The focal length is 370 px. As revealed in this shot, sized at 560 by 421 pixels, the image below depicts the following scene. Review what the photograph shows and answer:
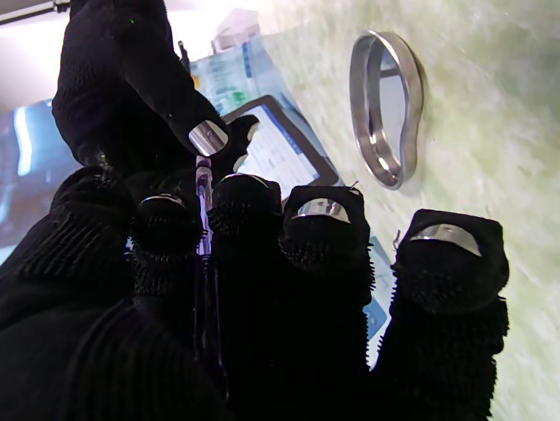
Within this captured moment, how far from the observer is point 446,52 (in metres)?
0.325

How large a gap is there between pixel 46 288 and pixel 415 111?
1.231 ft

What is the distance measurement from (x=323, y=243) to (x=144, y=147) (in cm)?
10.8

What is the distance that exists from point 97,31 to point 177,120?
6.1cm

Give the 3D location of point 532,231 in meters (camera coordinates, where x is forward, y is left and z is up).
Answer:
(0.307, -0.187, -0.015)

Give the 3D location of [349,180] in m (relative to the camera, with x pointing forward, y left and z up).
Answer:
(0.673, -0.119, 0.054)

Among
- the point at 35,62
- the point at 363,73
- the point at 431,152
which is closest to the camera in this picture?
the point at 431,152

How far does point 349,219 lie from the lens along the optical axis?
9.5cm

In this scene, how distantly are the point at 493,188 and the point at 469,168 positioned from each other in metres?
0.029

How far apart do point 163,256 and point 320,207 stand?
0.150ft

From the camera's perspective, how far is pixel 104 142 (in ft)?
0.523

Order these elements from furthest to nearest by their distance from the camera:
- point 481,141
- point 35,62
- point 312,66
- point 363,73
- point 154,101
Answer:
point 35,62 > point 312,66 > point 363,73 > point 481,141 > point 154,101

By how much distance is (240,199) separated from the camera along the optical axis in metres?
0.106

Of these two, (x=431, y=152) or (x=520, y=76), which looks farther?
(x=431, y=152)

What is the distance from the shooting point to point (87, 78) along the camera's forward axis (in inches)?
6.16

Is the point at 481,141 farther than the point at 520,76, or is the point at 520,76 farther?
the point at 481,141

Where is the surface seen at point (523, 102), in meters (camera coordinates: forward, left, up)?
(0.274, -0.164, 0.074)

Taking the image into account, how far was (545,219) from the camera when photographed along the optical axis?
29.1 cm

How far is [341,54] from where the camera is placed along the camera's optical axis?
51.9 cm

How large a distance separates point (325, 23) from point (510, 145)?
0.347 metres

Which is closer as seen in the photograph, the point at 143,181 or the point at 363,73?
the point at 143,181

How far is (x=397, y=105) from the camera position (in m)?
0.416

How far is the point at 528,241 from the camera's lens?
0.314 metres
